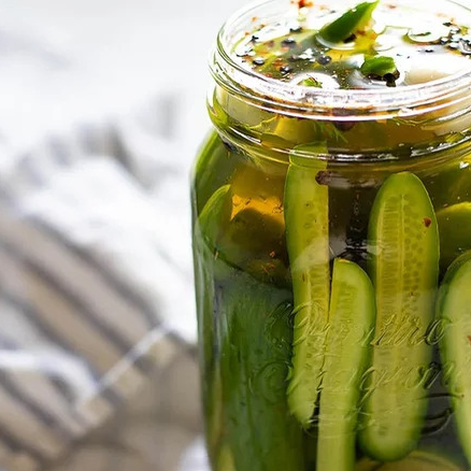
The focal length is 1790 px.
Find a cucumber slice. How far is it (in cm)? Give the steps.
Pixel: (400, 314)
Endpoints: (389, 460), (407, 172)
Apparent span = √((407 − 389)² + (460 − 172)²) = 289 px
True span ≈ 8.5 cm
Depth = focal length × true span / apparent span = 1790 × 8.5 / 289 = 52.6 cm
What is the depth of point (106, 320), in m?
0.684
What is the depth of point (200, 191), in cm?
55.6
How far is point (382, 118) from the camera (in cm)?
51.0
